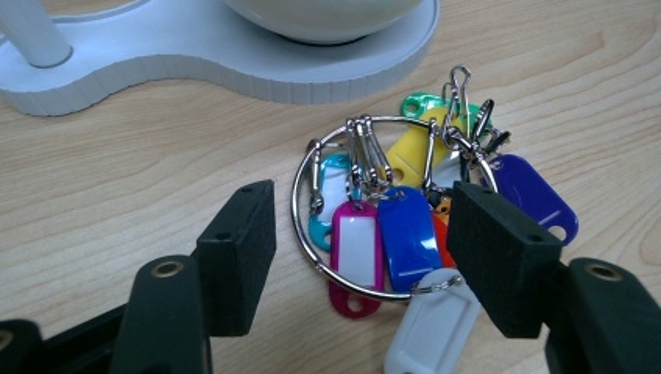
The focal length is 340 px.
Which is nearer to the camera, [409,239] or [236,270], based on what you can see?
[236,270]

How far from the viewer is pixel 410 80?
0.919ft

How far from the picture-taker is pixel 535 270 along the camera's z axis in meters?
0.07

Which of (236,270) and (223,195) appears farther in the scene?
(223,195)

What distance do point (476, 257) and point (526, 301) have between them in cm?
1.7

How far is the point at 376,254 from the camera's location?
19.7 cm

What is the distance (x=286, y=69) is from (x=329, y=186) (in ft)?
0.31

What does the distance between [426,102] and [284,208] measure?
0.14 metres

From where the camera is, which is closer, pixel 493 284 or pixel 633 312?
pixel 633 312

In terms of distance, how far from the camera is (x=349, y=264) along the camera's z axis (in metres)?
0.19

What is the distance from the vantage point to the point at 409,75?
28.2 cm

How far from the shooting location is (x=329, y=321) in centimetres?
19.0

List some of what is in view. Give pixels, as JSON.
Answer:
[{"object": "key ring", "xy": [374, 211]}]

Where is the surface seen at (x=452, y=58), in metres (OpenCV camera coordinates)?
(0.110, -0.113, 0.297)

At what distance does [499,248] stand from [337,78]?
19.4cm

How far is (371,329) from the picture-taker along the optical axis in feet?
0.62

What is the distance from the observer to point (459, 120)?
0.814 feet

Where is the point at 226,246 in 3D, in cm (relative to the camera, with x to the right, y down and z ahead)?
(-2.2, 1.3, 7.2)
